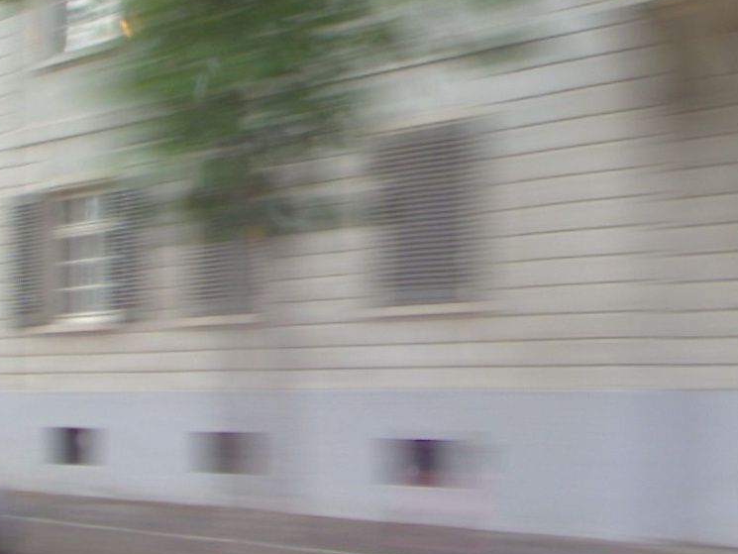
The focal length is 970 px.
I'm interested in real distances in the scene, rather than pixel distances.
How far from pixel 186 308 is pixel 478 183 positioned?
395 centimetres

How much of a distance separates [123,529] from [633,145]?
5.94m

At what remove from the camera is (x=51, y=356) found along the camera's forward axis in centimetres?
1265

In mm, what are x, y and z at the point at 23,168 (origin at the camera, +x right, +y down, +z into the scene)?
(-4583, -1356, 13187)

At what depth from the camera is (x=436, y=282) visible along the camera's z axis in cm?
959

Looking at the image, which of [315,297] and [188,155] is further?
[315,297]

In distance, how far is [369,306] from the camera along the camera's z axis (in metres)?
9.96

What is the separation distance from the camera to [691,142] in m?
8.63

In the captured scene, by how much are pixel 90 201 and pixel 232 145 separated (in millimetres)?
8069

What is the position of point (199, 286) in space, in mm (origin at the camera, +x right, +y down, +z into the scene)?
(-1979, 120, 11443)

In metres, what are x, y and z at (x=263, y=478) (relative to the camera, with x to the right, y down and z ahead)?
(-0.60, 1.09, 5.41)

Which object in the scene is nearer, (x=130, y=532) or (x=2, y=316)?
(x=130, y=532)

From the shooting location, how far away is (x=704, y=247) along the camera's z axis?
27.8 feet

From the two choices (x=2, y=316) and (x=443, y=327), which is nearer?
(x=443, y=327)

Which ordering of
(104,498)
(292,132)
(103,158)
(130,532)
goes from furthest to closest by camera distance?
(103,158) > (104,498) > (130,532) > (292,132)

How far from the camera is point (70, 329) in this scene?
40.7ft

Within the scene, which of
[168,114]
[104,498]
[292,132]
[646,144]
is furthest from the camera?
[104,498]

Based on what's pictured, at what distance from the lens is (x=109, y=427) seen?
11873 mm

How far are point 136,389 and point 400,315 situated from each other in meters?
3.78

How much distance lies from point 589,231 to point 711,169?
1.13m

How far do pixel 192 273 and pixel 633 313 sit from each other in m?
5.20

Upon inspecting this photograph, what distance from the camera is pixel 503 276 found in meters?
9.23

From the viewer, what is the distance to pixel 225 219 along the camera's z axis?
5.45m
